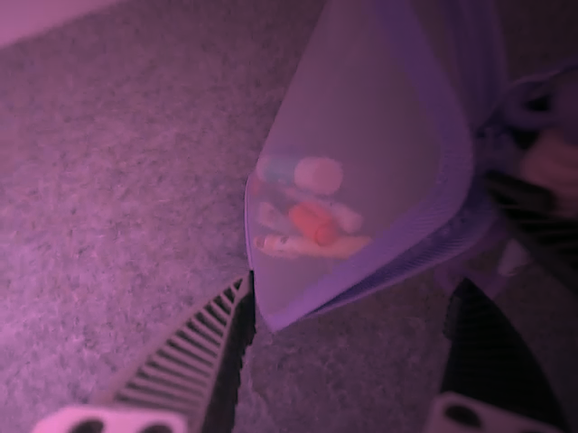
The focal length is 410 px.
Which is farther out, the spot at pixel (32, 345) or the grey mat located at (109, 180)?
The grey mat located at (109, 180)

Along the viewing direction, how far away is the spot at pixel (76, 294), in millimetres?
Approximately 295 mm

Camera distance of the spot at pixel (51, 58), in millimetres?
Approximately 380 mm

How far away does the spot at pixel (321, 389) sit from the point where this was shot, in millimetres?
Approximately 273 mm

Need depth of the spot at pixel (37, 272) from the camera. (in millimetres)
Approximately 301 mm

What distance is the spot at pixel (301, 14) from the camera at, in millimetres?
Approximately 404 mm

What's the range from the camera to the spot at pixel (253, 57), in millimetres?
Approximately 382 mm

